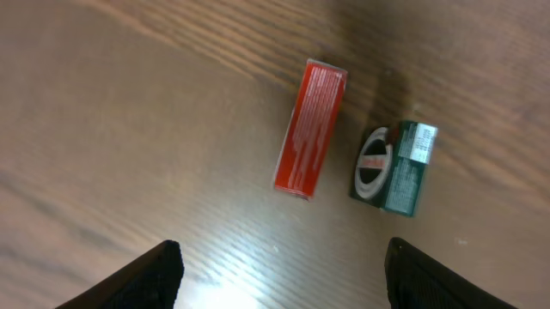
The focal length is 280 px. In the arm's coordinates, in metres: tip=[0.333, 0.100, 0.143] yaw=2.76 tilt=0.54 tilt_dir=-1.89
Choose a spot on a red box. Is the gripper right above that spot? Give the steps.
Red box: at (323, 81)
Where the gripper would land: (281, 206)
Gap right in the picture ~ 0.026 m
Gap up in the picture ~ 0.088 m
Picture right, in the arm's axes = (cos(yaw), sin(yaw)) = (cos(2.76), sin(2.76)) = (-0.928, 0.372)
Picture up, in the arm's axes = (-sin(yaw), cos(yaw)) = (-0.372, -0.928)
Move = gap right * picture right + gap up * picture up = 0.026 * (-0.928, 0.372) + 0.088 * (-0.372, -0.928) = (-0.057, -0.072) m
Goal = tip + move = (0.333, 0.100) + (-0.057, -0.072) = (0.276, 0.028) m
Length of the move = sqrt((-0.057)**2 + (-0.072)**2) = 0.092 m
Lined up (within 0.02 m)? 0.092 >= 0.02, so no
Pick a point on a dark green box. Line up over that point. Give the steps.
Dark green box: at (394, 155)
Where the gripper would land: (281, 206)
Gap right in the picture ~ 0.074 m
Gap up in the picture ~ 0.041 m
Picture right, in the arm's axes = (cos(yaw), sin(yaw)) = (cos(2.76), sin(2.76)) = (-0.928, 0.372)
Picture up, in the arm's axes = (-sin(yaw), cos(yaw)) = (-0.372, -0.928)
Move = gap right * picture right + gap up * picture up = 0.074 * (-0.928, 0.372) + 0.041 * (-0.372, -0.928) = (-0.084, -0.011) m
Goal = tip + move = (0.333, 0.100) + (-0.084, -0.011) = (0.249, 0.089) m
Length of the move = sqrt((-0.084)**2 + (-0.011)**2) = 0.085 m
Lined up to begin with (within 0.02 m)? 0.085 >= 0.02, so no
